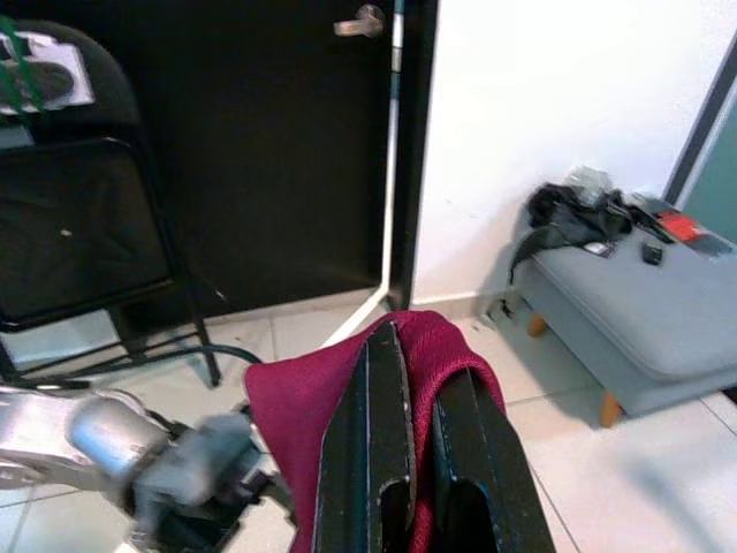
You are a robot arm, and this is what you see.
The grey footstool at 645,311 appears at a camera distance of 96.7 cm.
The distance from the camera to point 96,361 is 127.3 cm.
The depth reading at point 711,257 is 111.5 cm.
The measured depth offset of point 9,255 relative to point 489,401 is 85.9 cm.
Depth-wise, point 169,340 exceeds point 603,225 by 21.5 cm.
